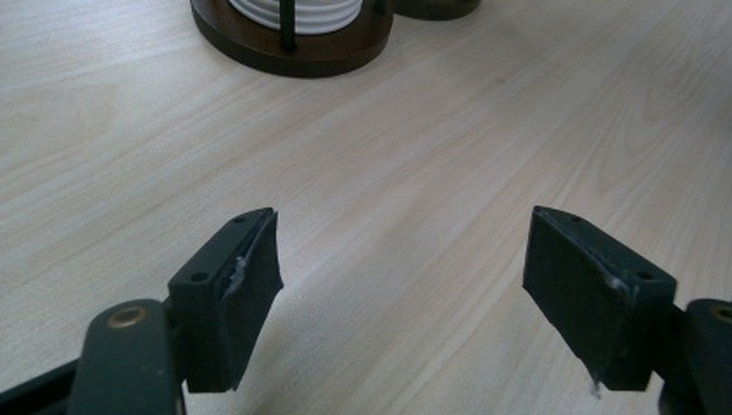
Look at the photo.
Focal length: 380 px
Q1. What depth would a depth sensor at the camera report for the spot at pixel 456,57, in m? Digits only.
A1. 0.222

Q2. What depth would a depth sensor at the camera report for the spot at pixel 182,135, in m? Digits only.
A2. 0.153

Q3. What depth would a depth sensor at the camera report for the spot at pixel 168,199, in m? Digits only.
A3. 0.138

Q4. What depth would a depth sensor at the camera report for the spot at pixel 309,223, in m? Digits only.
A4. 0.145

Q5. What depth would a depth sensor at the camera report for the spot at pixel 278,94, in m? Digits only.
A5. 0.176

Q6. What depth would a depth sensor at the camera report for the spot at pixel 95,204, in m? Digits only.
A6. 0.131

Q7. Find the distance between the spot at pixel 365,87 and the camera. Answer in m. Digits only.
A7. 0.191

